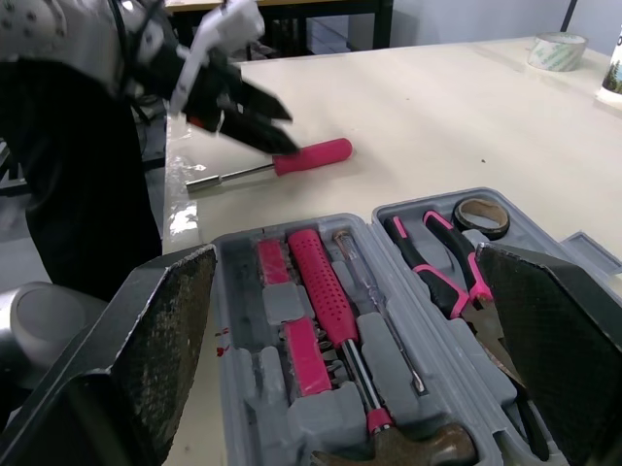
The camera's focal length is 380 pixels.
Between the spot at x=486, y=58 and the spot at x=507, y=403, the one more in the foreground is the spot at x=507, y=403.
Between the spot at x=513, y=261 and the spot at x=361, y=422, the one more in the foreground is the spot at x=513, y=261.
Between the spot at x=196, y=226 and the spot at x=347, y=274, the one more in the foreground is the spot at x=347, y=274.
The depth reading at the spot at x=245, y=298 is 0.246 m.
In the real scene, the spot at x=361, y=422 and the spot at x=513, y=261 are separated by 0.132 m, point to point.
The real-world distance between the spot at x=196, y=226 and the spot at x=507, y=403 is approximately 0.249 m.
